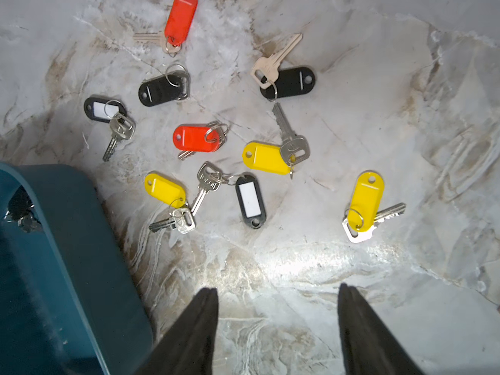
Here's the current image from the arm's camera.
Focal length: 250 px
Q1. Sanity check: how long is the yellow tag at [260, 155] really? Round it. Use a full sentence.
A1. The overall length of the yellow tag at [260, 155] works out to 4 centimetres.

Q2. How wide does the yellow tag at [260, 155] measure? Round it. Use a full sentence.
A2. The yellow tag at [260, 155] has a width of 2 centimetres.

